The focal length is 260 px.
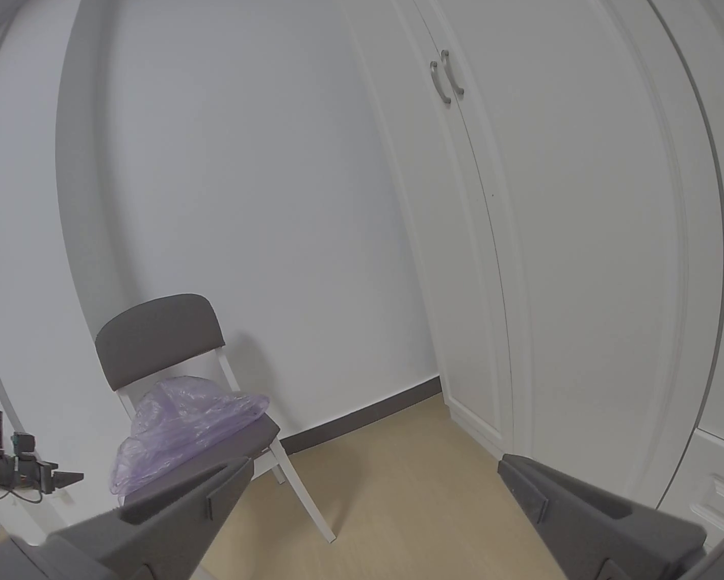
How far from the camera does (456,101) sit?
473mm

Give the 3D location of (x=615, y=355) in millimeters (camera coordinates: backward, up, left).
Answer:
(-289, -84, -384)

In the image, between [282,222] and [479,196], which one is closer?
[479,196]

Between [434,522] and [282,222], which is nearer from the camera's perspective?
[434,522]

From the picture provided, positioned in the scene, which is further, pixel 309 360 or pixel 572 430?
pixel 309 360

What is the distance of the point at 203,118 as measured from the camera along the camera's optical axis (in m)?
0.861

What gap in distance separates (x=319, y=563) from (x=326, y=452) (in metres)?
0.497

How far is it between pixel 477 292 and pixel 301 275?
651mm

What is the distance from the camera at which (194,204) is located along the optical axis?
2.903ft

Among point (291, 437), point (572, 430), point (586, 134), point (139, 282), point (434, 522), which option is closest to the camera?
point (586, 134)

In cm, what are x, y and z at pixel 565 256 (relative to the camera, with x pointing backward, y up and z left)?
(-35.6, 6.3, -32.2)

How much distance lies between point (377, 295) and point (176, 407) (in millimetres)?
805

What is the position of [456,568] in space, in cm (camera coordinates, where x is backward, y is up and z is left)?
(-39.3, -65.2, -22.3)

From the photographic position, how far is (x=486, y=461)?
70.2 cm

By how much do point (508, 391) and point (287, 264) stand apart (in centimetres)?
84.7

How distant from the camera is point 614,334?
0.950 feet

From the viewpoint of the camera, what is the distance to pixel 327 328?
41.03 inches

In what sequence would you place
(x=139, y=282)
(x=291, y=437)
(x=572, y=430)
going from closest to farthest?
1. (x=572, y=430)
2. (x=139, y=282)
3. (x=291, y=437)

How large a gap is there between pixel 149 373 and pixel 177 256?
1.459ft

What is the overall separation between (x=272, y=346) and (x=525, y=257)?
899 mm

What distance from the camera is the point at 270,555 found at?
1.726 feet

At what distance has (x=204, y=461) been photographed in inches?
16.96

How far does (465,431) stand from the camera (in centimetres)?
88.0
